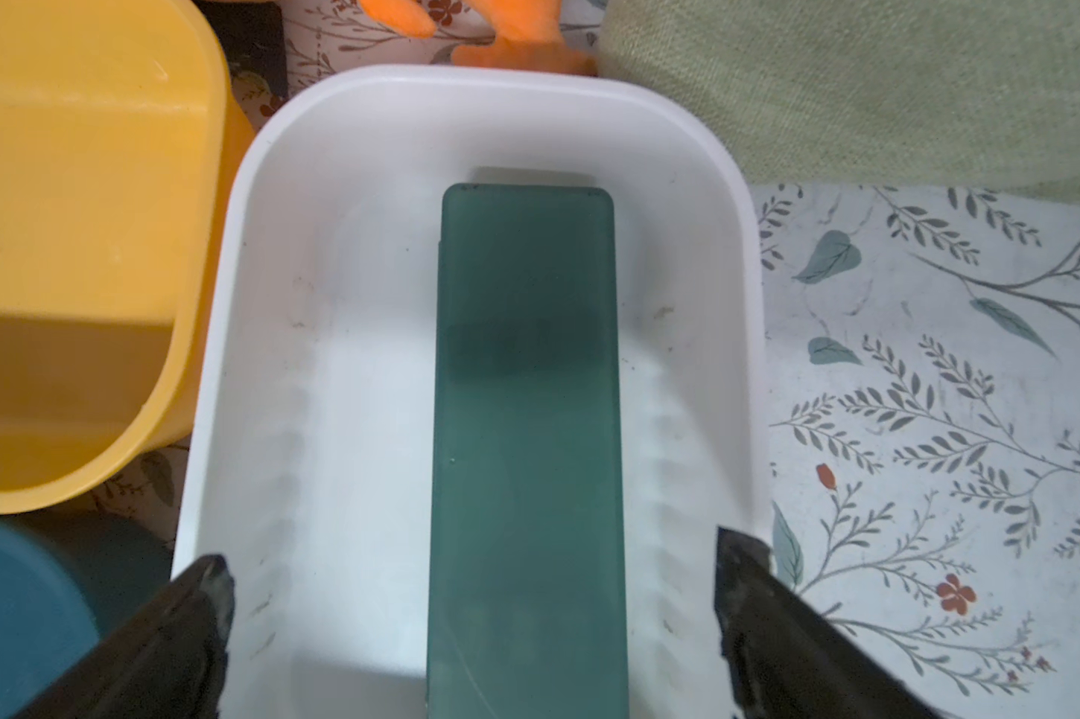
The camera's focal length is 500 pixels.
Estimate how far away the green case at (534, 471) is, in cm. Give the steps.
Real size ≈ 6.4 cm
Opposite edges: (433, 471), (620, 471)
Size in pixels = 620 − 433 = 187 px
Distance from the camera = focal length × real size / size in pixels = 500 × 6.4 / 187 = 17.1 cm
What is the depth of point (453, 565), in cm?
16.6
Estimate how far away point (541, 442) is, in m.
0.17
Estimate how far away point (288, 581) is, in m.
0.19
